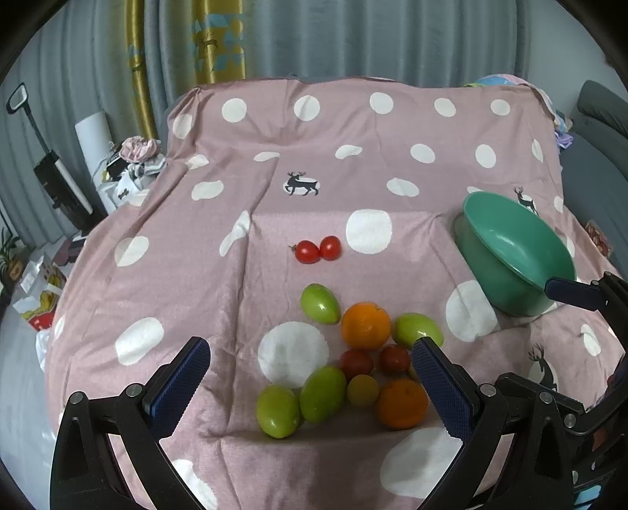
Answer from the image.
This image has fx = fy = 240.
Input: Estimate how far from the lens the pink polka-dot cloth @ <275, 220> is. Give it in inches. Number only.
Output: 12.7
Input: Depth-wise, how much farther is the empty green bowl @ <510, 251> than the surface at <271, 394>, in inches? Number only.
Output: 5.5
Input: I want the one farther from the camera, the surface at <338, 270> or the surface at <400, 345>.
Output: surface at <338, 270>
